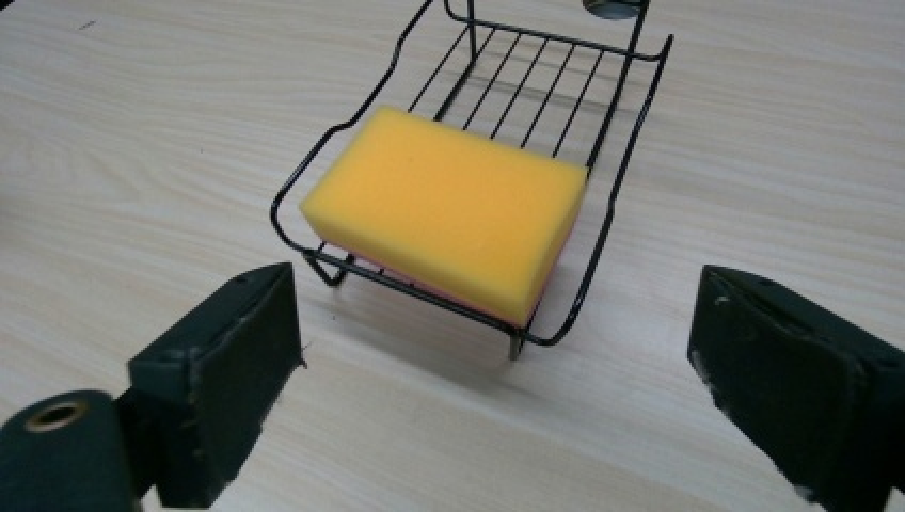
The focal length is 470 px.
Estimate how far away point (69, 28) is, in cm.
42.2
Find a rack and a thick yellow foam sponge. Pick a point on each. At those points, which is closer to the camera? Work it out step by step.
Rack: pixel (519, 67), depth ~ 33.2 cm
Thick yellow foam sponge: pixel (447, 205), depth ~ 19.6 cm
Depths: 19.6 < 33.2
Closer: thick yellow foam sponge
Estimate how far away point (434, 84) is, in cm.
33.2
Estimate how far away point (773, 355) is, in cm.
7.2
